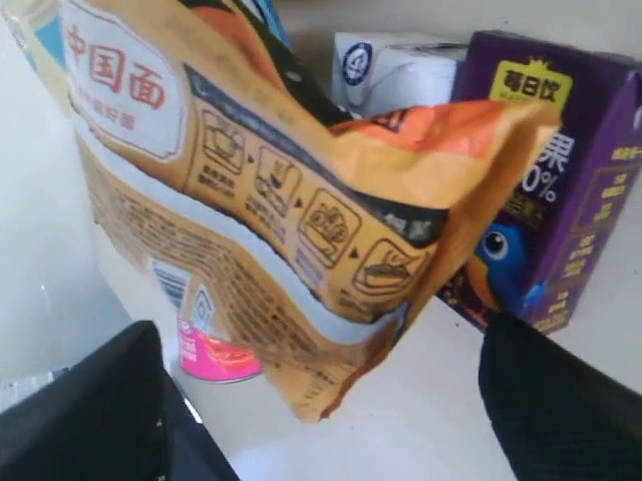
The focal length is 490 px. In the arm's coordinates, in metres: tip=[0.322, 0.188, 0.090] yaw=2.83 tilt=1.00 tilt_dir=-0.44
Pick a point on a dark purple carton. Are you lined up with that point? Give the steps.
Dark purple carton: at (529, 270)
Going straight down, the gripper lands at: (373, 333)
Offset right in the image ≈ 0.012 m
Offset up in the image ≈ 0.013 m
Image right, in the arm's axes = (cos(yaw), sin(yaw)) = (cos(2.83), sin(2.83)) = (-0.952, 0.307)
Image up, in the arm's axes = (-sin(yaw), cos(yaw)) = (-0.307, -0.952)
Move = offset right × image right + offset up × image up = 0.012 × (-0.952, 0.307) + 0.013 × (-0.307, -0.952) = (-0.015, -0.009) m
Target = tip + move = (0.322, 0.188) + (-0.015, -0.009) = (0.307, 0.179) m
Length of the move = √((-0.015)² + (-0.009)²) = 0.017 m
Lined up (within 0.02 m)? 0.017 < 0.02, so yes
